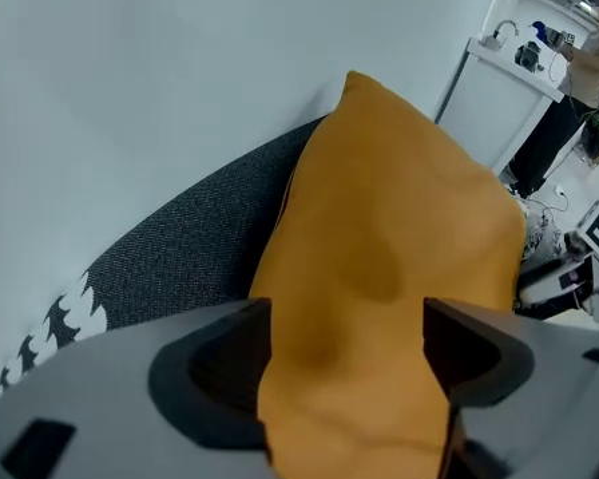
Of the surface at (x=340, y=361) and the surface at (x=237, y=135), the lower depth value goes to the surface at (x=340, y=361).
Of the surface at (x=321, y=229) and the surface at (x=171, y=206), the lower depth value goes to the surface at (x=321, y=229).
Of the surface at (x=328, y=210) and the surface at (x=318, y=98), the lower depth value goes to the surface at (x=328, y=210).
